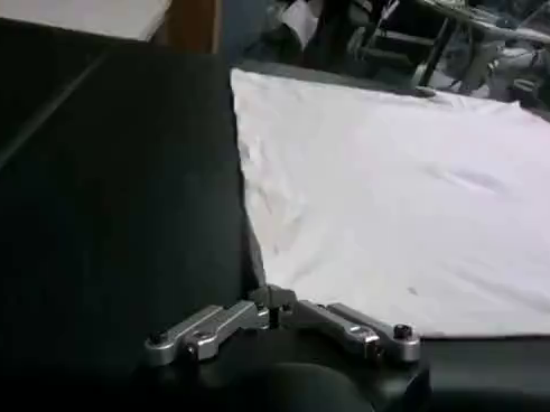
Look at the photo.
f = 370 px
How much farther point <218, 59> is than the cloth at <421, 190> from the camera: 21.1 cm.
